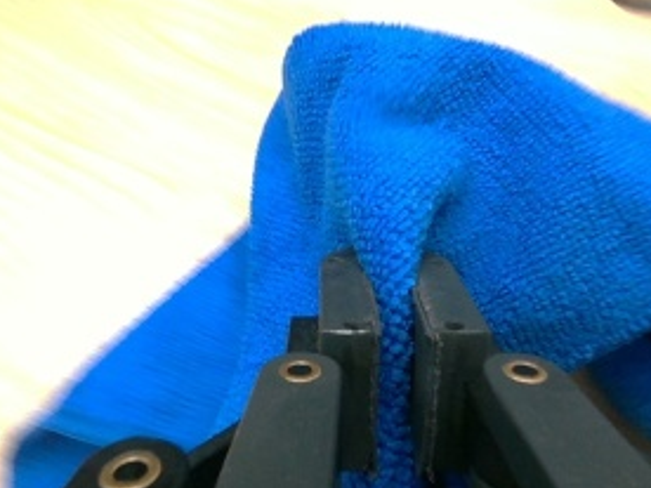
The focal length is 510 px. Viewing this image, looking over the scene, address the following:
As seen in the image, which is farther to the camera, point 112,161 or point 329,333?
point 112,161

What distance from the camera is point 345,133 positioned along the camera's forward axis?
0.11m

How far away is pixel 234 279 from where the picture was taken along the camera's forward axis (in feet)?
0.59

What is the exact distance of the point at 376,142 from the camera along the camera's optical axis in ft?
0.36

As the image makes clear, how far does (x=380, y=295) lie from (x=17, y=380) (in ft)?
0.44

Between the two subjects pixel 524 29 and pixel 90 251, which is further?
pixel 524 29

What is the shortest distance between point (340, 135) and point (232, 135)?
13.2 centimetres

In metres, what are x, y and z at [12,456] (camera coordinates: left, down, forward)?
(0.091, 0.062, 0.148)

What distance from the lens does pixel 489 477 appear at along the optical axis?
68 mm

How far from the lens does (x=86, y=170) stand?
229 millimetres

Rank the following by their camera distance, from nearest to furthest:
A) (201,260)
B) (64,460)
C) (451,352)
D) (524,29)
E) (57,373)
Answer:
(451,352) → (64,460) → (57,373) → (201,260) → (524,29)

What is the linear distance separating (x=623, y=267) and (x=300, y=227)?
86 mm

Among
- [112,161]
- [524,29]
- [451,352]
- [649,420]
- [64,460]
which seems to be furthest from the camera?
[524,29]

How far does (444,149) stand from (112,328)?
12.7 centimetres

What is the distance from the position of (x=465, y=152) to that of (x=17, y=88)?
26.6 centimetres

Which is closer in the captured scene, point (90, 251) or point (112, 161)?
point (90, 251)

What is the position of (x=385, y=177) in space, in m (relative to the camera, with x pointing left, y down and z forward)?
(-0.012, -0.013, 0.101)

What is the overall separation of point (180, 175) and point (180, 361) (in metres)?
0.09

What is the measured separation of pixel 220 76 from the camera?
26.9 cm

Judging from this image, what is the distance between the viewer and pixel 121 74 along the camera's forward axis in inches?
11.04

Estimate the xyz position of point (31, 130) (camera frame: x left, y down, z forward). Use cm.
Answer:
(14.3, -5.5, 25.4)

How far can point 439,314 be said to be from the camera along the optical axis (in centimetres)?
7.9

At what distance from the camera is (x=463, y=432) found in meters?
0.08
